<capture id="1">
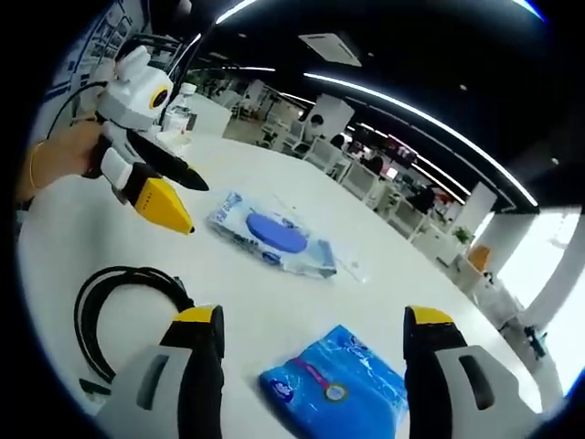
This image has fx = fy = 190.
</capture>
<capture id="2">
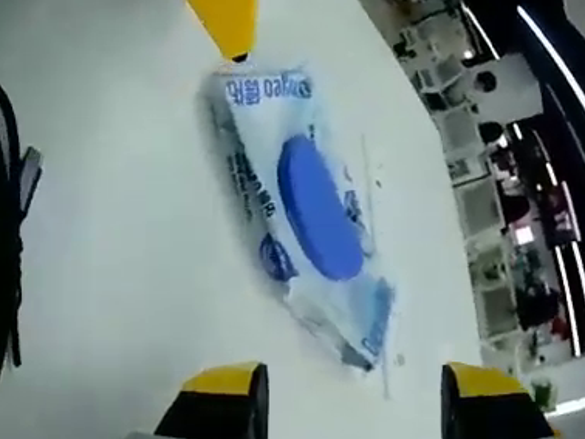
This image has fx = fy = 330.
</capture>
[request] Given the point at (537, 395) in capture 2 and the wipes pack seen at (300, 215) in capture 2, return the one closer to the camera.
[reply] The wipes pack seen at (300, 215) in capture 2.
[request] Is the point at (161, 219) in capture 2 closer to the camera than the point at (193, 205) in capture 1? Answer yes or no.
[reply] Yes.
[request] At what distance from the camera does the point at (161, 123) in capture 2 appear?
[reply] About 0.16 metres.
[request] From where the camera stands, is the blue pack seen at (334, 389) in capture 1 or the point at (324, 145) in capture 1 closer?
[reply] The blue pack seen at (334, 389) in capture 1.
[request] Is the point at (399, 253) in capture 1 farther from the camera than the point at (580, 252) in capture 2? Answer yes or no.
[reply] No.
